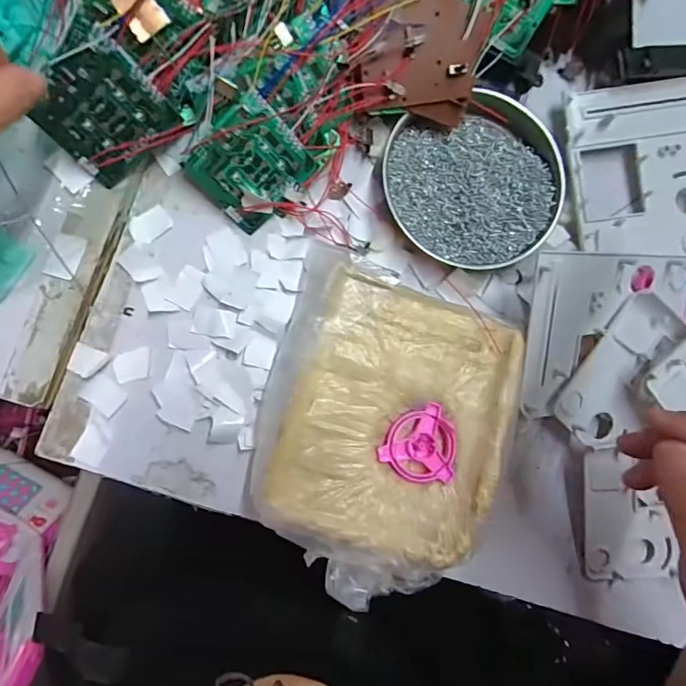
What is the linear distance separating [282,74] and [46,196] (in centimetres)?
18.2

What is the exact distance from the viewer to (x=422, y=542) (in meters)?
0.315

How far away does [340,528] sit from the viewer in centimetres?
30.8

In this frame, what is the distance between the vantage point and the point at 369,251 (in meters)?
0.352

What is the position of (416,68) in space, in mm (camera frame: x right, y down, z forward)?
(51, -190, 323)

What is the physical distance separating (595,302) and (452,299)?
0.099 meters

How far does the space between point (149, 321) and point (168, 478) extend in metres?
0.113

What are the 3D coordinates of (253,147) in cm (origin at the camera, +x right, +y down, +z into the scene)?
(-6.2, -13.6, 32.5)

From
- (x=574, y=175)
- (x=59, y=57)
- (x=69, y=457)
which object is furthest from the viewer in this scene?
(x=574, y=175)

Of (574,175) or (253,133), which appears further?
(574,175)

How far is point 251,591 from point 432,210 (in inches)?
14.11

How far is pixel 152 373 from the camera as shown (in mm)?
333

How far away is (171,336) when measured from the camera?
0.335 metres

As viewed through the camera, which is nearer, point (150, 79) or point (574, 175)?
point (150, 79)

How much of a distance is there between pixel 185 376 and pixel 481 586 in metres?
0.267

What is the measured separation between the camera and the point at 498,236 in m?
0.352

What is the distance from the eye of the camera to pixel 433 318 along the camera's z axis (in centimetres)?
33.2

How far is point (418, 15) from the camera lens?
0.310 meters

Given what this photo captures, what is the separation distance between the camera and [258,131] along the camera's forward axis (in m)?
0.321

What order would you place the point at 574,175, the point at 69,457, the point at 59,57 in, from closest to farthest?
1. the point at 59,57
2. the point at 69,457
3. the point at 574,175

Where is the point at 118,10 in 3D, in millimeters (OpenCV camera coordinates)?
(-131, -194, 272)

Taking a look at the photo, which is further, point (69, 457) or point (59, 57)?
point (69, 457)

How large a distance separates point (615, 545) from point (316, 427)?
0.248 meters
